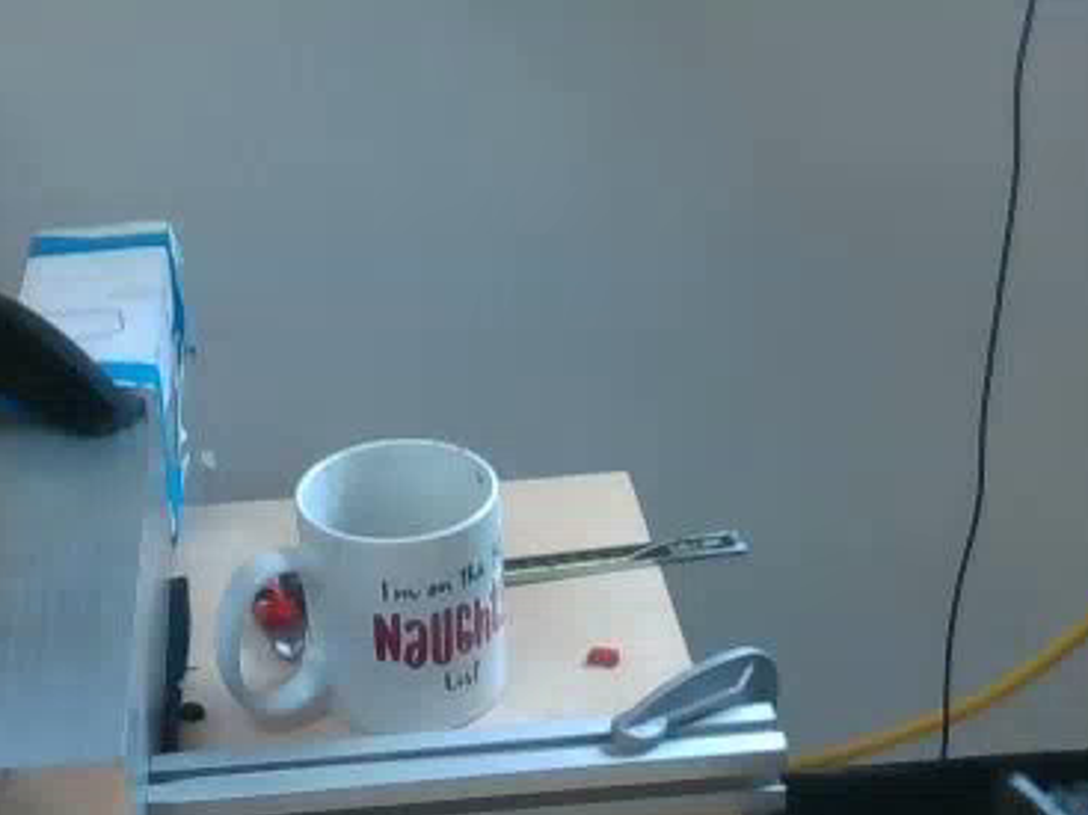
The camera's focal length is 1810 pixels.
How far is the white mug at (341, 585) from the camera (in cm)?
72.9
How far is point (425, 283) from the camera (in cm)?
137.7
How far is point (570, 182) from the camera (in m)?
1.333
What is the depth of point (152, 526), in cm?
77.8
